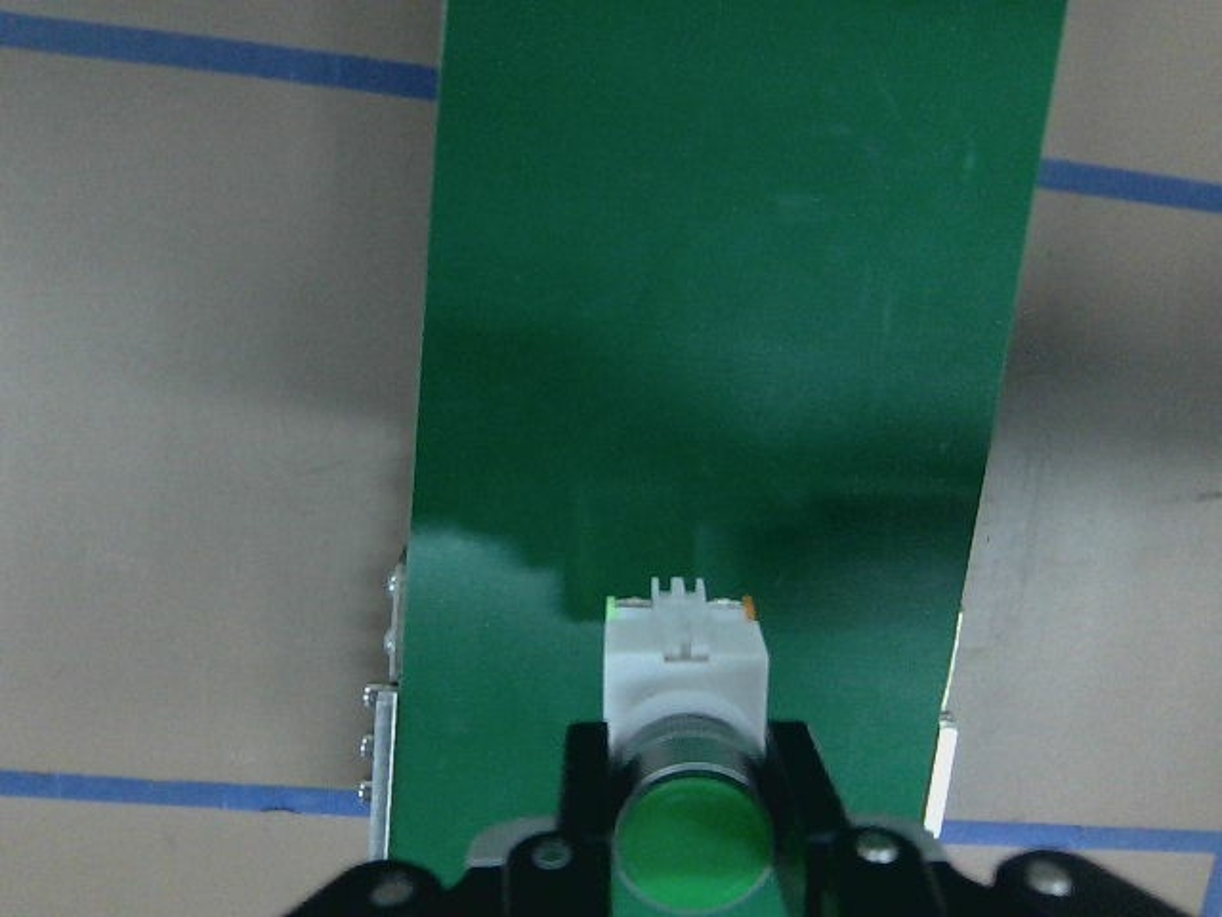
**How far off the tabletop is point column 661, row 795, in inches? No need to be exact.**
approximately 7 in

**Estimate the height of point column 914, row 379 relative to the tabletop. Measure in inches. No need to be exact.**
approximately 3 in

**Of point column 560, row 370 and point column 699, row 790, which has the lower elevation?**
point column 560, row 370

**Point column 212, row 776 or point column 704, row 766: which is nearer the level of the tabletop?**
point column 212, row 776

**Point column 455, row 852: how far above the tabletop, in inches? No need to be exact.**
approximately 3 in

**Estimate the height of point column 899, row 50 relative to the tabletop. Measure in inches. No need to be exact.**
approximately 3 in

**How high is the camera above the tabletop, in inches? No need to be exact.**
approximately 12 in

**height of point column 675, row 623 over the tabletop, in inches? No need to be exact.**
approximately 5 in

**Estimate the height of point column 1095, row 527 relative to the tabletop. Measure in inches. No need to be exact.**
approximately 0 in

